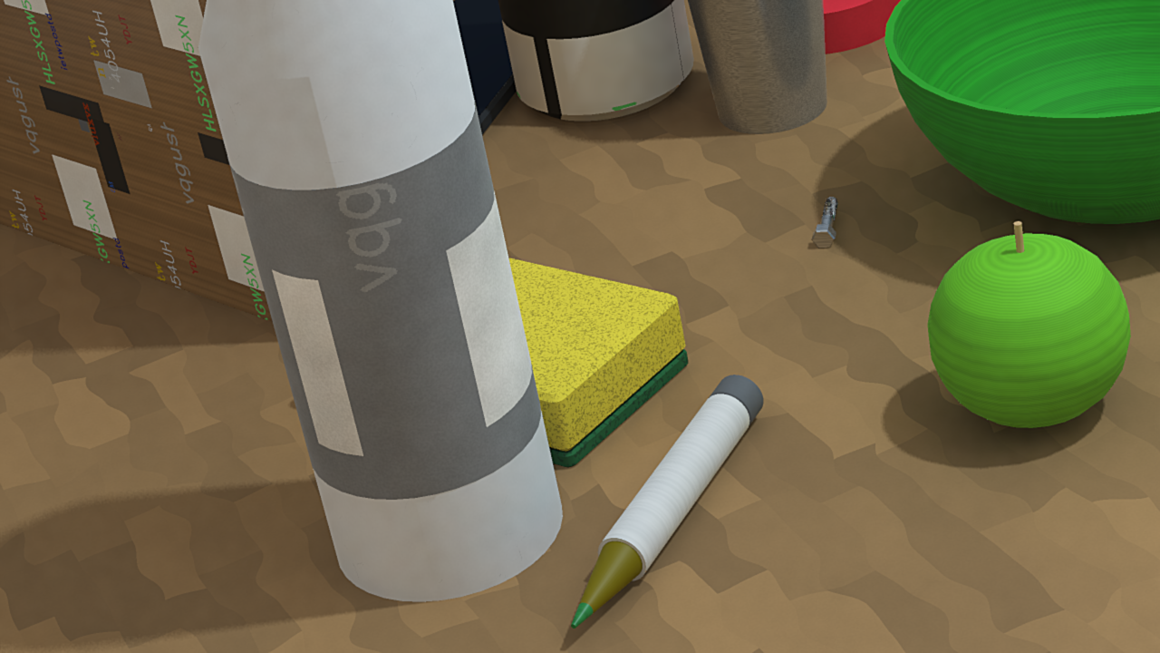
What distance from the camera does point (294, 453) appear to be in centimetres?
91.1

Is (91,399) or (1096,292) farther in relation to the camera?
(91,399)

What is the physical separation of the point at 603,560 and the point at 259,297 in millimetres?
247

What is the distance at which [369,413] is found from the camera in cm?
78.5

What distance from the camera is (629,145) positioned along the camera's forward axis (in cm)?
107.2

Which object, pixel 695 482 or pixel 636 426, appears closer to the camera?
pixel 695 482

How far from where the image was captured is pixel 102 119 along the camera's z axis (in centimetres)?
100.7

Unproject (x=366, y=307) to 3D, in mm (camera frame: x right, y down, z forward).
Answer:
(-63, -6, 765)

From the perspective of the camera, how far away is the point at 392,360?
775mm

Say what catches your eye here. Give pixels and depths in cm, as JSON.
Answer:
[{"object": "bolt", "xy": [826, 226], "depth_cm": 96.8}]

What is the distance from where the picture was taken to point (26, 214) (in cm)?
108.9

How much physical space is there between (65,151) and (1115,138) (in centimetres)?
42.2

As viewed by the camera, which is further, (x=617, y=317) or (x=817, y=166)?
(x=817, y=166)

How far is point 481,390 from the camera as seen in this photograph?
791mm

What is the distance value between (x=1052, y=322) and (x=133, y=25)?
1.196 ft

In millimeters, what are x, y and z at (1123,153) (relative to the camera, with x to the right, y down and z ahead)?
(186, -59, 883)

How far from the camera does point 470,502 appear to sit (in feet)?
2.64

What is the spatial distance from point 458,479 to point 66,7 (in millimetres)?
296
